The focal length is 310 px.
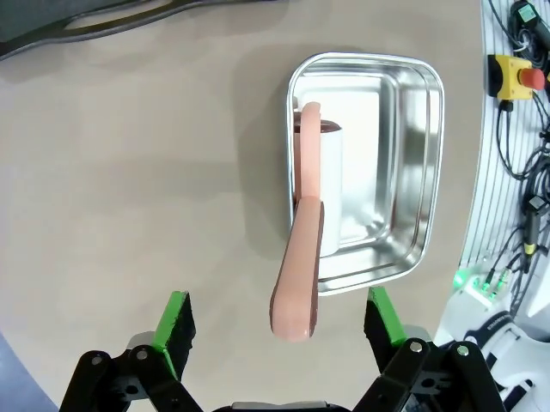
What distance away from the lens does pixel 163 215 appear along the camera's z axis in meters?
0.253

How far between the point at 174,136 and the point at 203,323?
0.190 m

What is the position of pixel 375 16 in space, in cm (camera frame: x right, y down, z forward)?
(8.8, -16.9, 22.5)

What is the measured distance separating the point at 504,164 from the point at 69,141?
708 mm

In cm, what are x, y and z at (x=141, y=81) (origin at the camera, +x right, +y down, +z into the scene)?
(-10.1, -9.8, 20.8)

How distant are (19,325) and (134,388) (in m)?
0.306

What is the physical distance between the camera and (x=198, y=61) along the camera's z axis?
0.698ft

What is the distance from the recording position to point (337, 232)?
0.246 metres

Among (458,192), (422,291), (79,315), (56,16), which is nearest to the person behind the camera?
(56,16)

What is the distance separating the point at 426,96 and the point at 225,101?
0.159 metres

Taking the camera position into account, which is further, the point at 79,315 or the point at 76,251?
the point at 79,315

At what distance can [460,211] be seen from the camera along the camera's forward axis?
13.01 inches

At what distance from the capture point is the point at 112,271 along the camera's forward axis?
261 millimetres

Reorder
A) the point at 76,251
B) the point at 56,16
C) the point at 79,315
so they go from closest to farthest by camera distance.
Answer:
the point at 56,16
the point at 76,251
the point at 79,315

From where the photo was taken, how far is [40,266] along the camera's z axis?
24.1cm

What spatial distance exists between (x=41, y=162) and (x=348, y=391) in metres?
0.498

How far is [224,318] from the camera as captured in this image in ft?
1.014

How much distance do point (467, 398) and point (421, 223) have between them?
0.675 feet

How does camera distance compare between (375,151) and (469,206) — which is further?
(469,206)

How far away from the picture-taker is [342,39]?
0.229 m

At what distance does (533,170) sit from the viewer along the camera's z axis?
0.536 meters

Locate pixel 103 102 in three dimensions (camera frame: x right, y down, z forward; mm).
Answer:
(-132, -84, 207)

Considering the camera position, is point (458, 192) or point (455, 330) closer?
point (458, 192)
